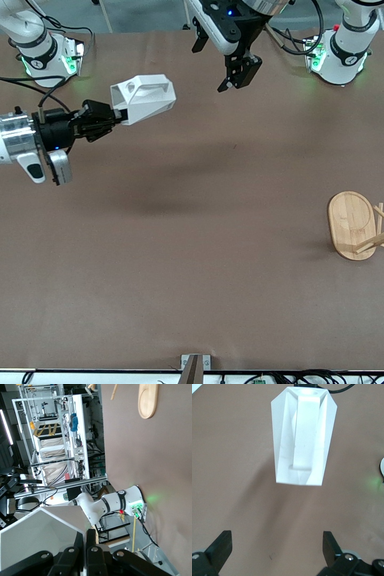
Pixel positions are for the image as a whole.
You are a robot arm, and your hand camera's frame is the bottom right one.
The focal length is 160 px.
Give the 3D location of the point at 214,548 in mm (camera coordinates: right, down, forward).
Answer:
(-56, 52, 115)

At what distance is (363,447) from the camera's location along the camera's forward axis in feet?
2.649

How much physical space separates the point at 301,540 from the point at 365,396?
0.862 m

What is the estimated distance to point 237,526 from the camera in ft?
2.000

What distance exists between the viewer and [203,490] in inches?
24.23

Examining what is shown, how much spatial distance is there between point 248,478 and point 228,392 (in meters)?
0.425

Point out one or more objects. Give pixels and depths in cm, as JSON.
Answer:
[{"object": "cup", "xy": [303, 436], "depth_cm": 24.2}]

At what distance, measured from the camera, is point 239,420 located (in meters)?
0.709

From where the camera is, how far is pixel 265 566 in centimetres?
59.9

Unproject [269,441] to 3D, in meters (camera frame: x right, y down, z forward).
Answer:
(-0.086, -0.177, 0.715)

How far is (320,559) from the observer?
0.643m

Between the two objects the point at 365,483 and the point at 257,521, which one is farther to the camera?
the point at 365,483

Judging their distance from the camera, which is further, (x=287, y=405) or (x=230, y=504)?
(x=230, y=504)

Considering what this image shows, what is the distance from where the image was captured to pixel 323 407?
0.245 metres

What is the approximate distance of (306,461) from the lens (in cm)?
25.5

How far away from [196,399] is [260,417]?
0.951ft

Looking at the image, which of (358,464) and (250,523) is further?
(358,464)

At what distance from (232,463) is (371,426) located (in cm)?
75.2
